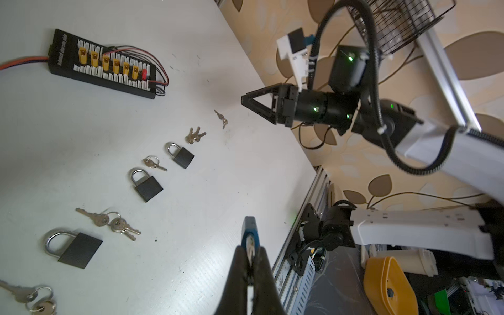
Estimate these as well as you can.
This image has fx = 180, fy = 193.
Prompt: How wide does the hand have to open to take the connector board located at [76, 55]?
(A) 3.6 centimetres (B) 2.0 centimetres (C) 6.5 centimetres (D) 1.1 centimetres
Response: (C) 6.5 centimetres

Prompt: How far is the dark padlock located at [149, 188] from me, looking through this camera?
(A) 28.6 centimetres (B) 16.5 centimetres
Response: (A) 28.6 centimetres

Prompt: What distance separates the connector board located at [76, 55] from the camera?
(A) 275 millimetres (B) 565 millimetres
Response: (A) 275 millimetres

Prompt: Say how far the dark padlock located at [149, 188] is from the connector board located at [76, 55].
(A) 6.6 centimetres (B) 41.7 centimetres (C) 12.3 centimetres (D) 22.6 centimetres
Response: (D) 22.6 centimetres

